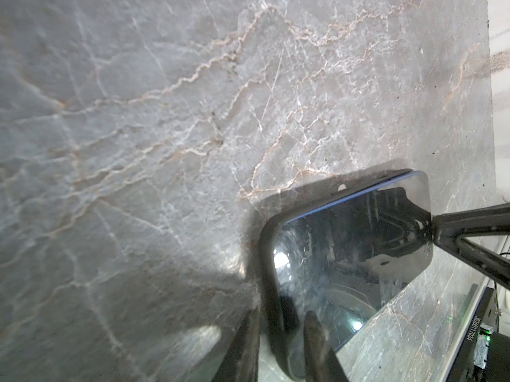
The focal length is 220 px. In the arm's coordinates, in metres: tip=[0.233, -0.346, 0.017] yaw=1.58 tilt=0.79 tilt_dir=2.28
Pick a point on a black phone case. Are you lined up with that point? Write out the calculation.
Black phone case: pixel (268, 272)
Where the gripper would land, going straight down: (276, 322)
Error right in the picture ~ -0.004 m
Error up in the picture ~ 0.020 m
Picture right, in the arm's axes = (cos(yaw), sin(yaw)) = (cos(1.58), sin(1.58)) = (-0.009, 1.000)
Picture up, in the arm's axes = (-sin(yaw), cos(yaw)) = (-1.000, -0.009)
Move = error right * picture right + error up * picture up = -0.004 * (-0.009, 1.000) + 0.020 * (-1.000, -0.009) = (-0.020, -0.004) m
Target = tip + move = (0.233, -0.346) + (-0.020, -0.004) = (0.213, -0.350) m
Distance to move = sqrt((-0.020)**2 + (-0.004)**2) = 0.02040 m
Lined up (within 0.02 m)? 0.02040 >= 0.02, so no
